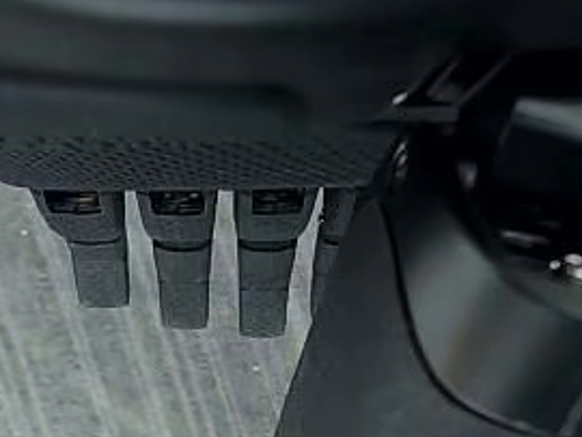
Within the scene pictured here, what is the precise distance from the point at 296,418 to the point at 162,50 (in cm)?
4.6

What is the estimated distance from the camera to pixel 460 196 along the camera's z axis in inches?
2.50

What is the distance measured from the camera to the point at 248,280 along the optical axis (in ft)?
0.481

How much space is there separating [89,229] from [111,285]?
0.028 m

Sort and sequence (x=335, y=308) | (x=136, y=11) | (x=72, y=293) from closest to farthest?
(x=136, y=11) → (x=335, y=308) → (x=72, y=293)

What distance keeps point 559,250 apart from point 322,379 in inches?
1.11

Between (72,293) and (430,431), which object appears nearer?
(430,431)

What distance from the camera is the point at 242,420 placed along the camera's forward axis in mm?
568

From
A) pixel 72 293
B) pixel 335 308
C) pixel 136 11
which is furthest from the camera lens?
pixel 72 293

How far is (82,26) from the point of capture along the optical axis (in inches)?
2.14

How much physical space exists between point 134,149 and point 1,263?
53.7cm

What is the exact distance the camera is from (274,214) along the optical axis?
11.9 cm

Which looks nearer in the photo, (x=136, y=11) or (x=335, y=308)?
(x=136, y=11)

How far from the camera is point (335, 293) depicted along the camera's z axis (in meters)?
0.074

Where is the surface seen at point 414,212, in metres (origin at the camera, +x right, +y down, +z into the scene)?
(0.012, 0.000, 0.065)

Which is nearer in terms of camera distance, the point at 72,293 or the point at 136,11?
the point at 136,11

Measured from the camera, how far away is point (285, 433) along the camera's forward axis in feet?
0.266

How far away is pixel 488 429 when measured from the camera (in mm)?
62

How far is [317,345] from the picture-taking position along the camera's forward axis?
0.250ft

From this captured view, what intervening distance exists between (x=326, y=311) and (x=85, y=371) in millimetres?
530

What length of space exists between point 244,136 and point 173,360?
52.5 centimetres

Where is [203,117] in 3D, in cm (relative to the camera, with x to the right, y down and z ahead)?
(-0.9, -1.0, 6.5)

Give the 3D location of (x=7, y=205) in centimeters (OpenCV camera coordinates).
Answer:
(-25.2, -1.1, 56.4)
